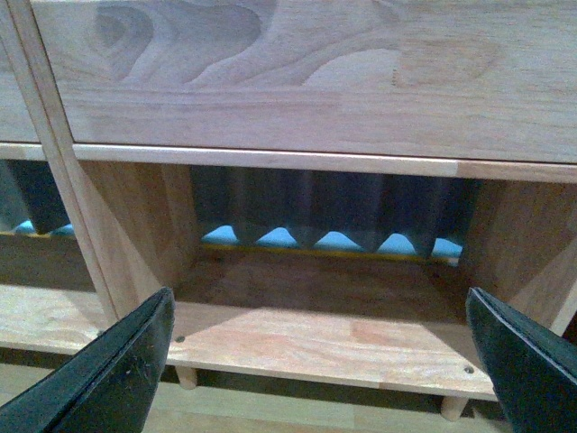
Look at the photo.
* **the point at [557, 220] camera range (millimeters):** 430
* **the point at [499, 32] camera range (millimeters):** 281
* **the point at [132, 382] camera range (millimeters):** 79
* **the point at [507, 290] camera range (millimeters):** 551
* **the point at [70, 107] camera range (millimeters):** 372
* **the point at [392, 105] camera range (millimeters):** 318
